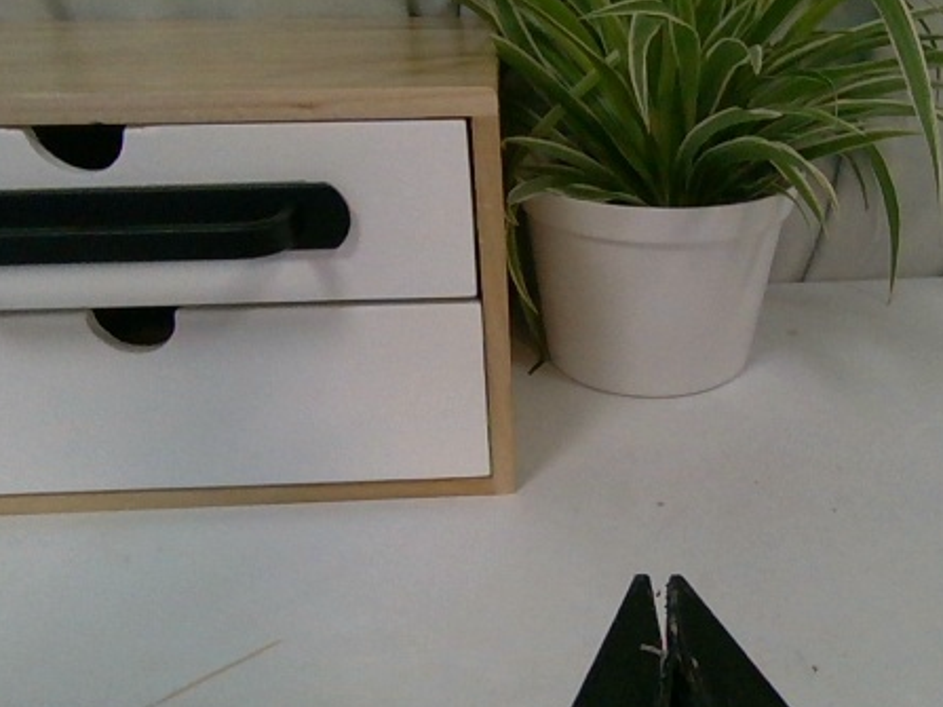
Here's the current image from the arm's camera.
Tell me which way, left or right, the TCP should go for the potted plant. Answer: right
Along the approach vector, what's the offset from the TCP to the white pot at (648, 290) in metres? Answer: about 0.384 meters
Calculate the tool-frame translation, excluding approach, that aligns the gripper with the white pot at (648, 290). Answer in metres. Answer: 0.038 meters to the right and 0.119 meters down
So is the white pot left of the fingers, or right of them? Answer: right
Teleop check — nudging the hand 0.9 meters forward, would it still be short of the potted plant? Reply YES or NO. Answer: NO
